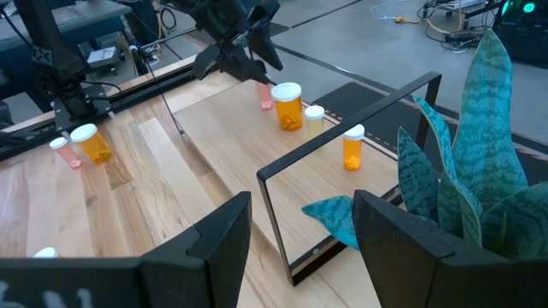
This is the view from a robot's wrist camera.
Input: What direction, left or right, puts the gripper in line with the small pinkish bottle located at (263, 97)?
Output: Should be left.
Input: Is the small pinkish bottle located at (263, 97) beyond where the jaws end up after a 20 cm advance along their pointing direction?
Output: yes
